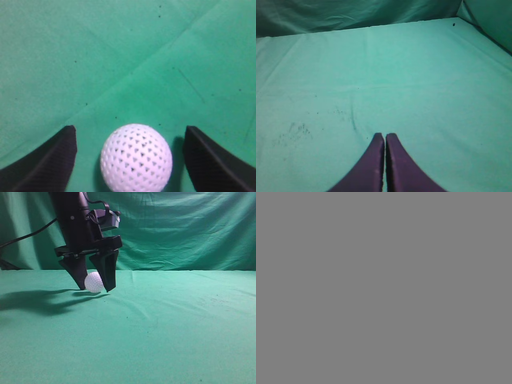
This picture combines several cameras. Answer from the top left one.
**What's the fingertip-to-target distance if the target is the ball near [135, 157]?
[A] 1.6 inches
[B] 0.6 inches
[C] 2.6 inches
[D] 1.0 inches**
D

